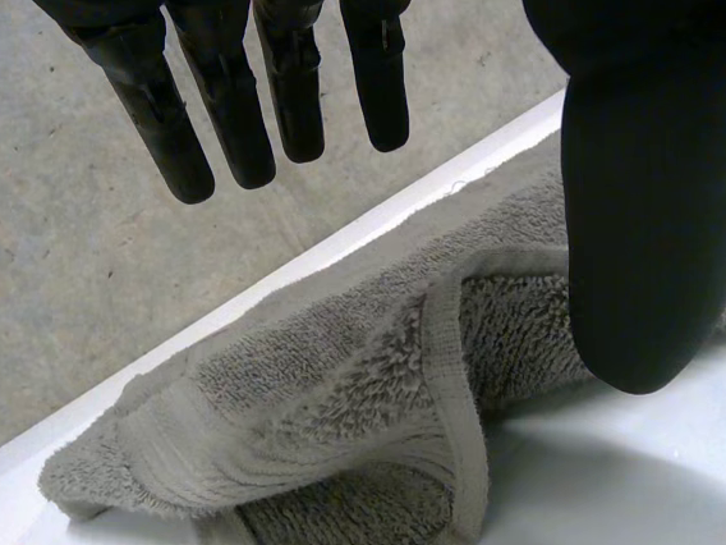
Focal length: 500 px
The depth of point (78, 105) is 56.6 cm.
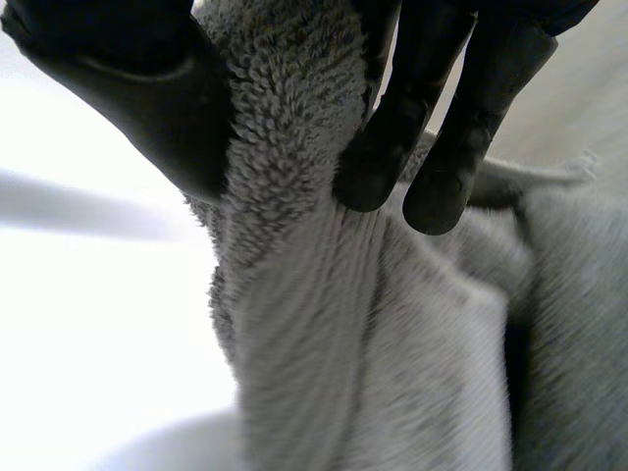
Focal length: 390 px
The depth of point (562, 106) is 58.7 cm.
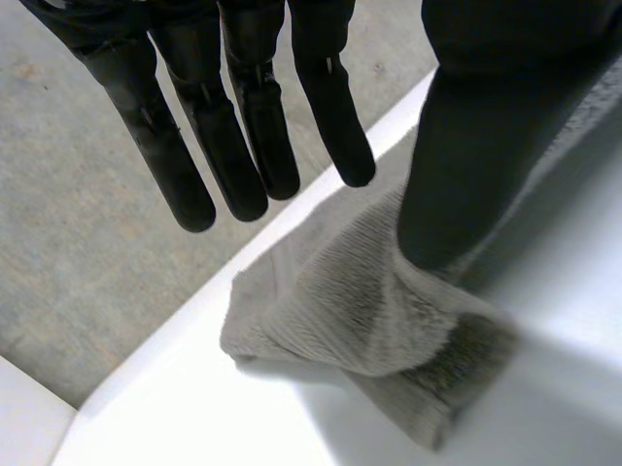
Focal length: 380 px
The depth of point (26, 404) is 51.9 cm.
